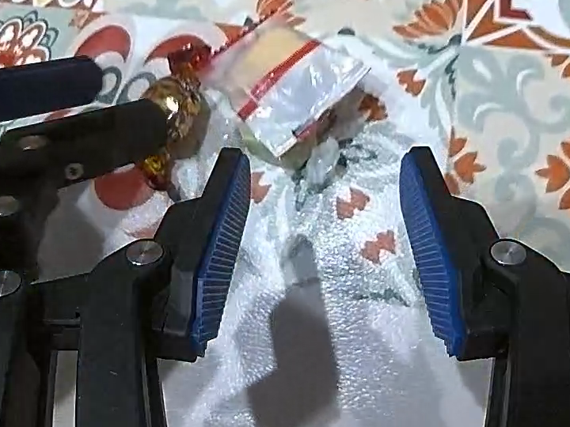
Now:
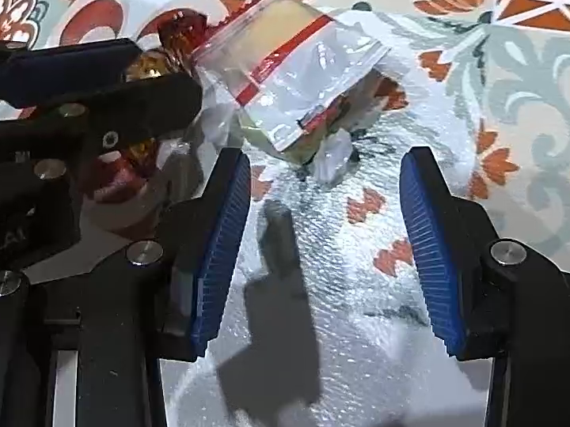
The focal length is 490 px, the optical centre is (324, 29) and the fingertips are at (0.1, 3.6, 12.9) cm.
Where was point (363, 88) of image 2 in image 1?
[348, 102]
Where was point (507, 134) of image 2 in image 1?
[475, 140]
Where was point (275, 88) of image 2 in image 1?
[272, 103]
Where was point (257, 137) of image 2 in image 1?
[257, 147]
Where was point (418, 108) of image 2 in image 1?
[397, 119]
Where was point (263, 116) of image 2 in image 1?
[262, 127]
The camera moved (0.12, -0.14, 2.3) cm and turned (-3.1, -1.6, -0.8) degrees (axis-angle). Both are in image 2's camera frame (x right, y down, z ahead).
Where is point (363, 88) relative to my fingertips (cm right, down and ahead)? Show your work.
Same point in image 1: (348, 102)
Lens distortion: small
Corrected for the turn = (348, 102) rotated by (3.1, 1.6, 0.8) degrees = (361, 76)
Parallax in y = 76 - 88 = -12 px
Pixels from centre = 76 - 29 = 47 px
Depth = (focal length · move down - pixels from centre · move ahead) / parallax = (490 · (-0.14) - 47 · 2.3) / (-12) = (-68.6 - 108.1) / (-12) = -176.7 / (-12) = 14.7 cm
Right of the camera = (x - centre x) · depth / focal length = (363 - 324) · 14.7 / 490 = 1.2 cm
Down from the camera = (y - centre y) · depth / focal length = (88 - 29) · 14.7 / 490 = 1.8 cm
From the fingertips = (right, down, depth) - fingertips = (1.2, 1.8, 14.7) - (0.1, 3.6, 12.9) = (1.1, -1.8, 1.8) cm
If I closed now, would that point be between the fingertips? no
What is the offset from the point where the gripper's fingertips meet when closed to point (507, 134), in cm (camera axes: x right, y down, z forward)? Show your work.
Same point in image 1: (475, 140)
Lens distortion: too large to triangulate
Depth ≈ 13.6 cm
Right of the camera ≈ 5.4 cm
Down from the camera ≈ 3.1 cm
From the fingertips = (right, down, depth) - fingertips = (5.4, 3.1, 13.6) - (0.1, 3.6, 12.9) = (5.3, -0.5, 0.7) cm
If I closed now, would that point be between the fingertips? no
